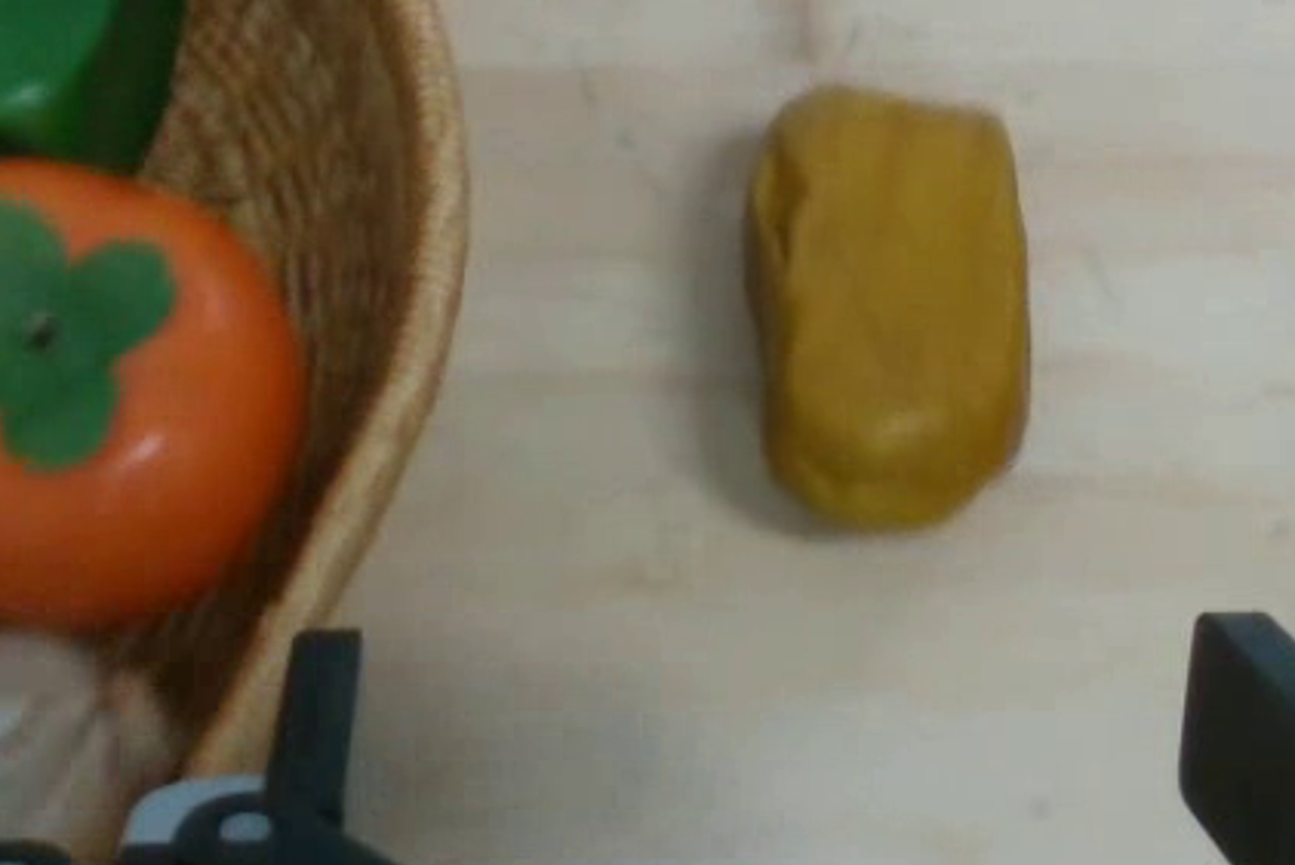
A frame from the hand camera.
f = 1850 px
### Teleop here, how wide is the yellow-brown potato so I can set the jaws, in cm? Answer in a sentence.
A gripper closing on the yellow-brown potato needs an opening of about 5.1cm.

### What's the distance to the yellow-brown potato from the camera position, in cm? Answer in a sentence.
The camera is separated from the yellow-brown potato by 35.8cm.

### What would the yellow-brown potato measure tip to tip, in cm? Answer in a sentence.
Lengthwise, the yellow-brown potato comes in at around 8.6cm.

### Straight-line distance, the yellow-brown potato seen at (884,226) to the whitish garlic bulb seen at (23,740), in cm? Answer in a sentence.
The estimated distance from the whitish garlic bulb seen at (23,740) to the yellow-brown potato seen at (884,226) is 18.6cm.

